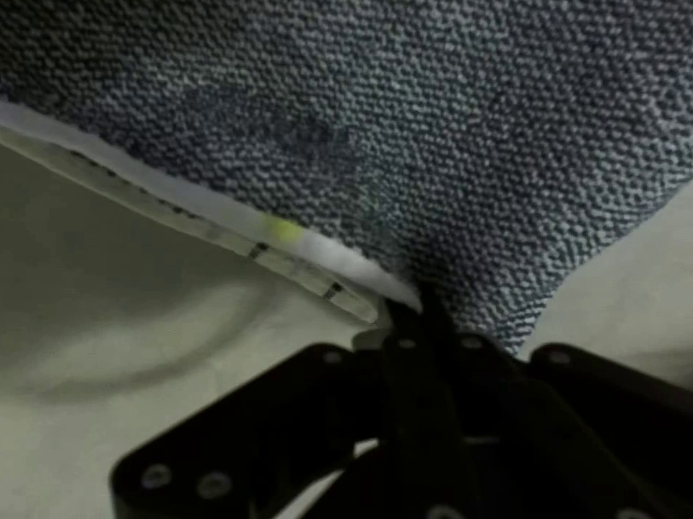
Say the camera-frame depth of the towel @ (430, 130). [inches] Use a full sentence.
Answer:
Seen from the camera, the towel @ (430, 130) lies at a depth of 6.7 inches.
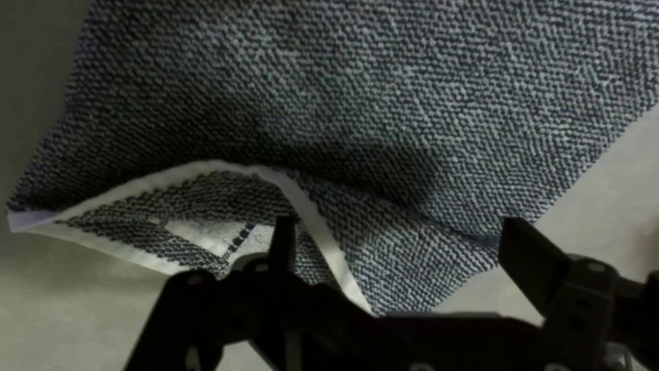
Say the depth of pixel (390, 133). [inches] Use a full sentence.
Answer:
Seen from the camera, pixel (390, 133) lies at a depth of 7.1 inches.
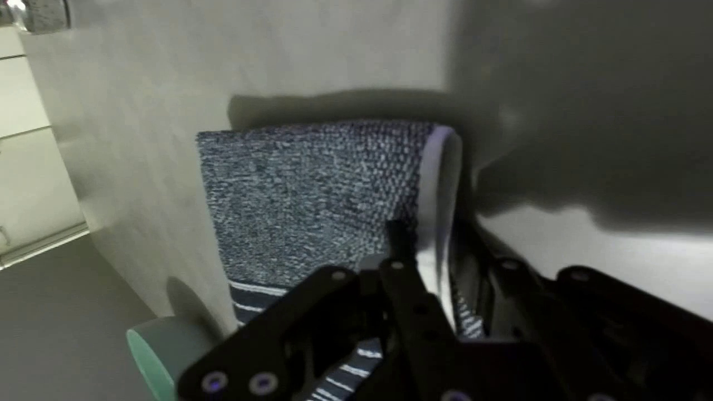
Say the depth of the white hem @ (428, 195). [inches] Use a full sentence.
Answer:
Seen from the camera, the white hem @ (428, 195) lies at a depth of 6.4 inches.
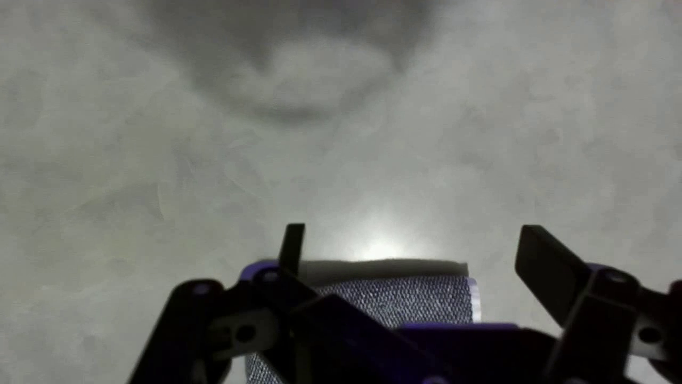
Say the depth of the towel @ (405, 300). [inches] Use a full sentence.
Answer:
Seen from the camera, the towel @ (405, 300) lies at a depth of 13.1 inches.
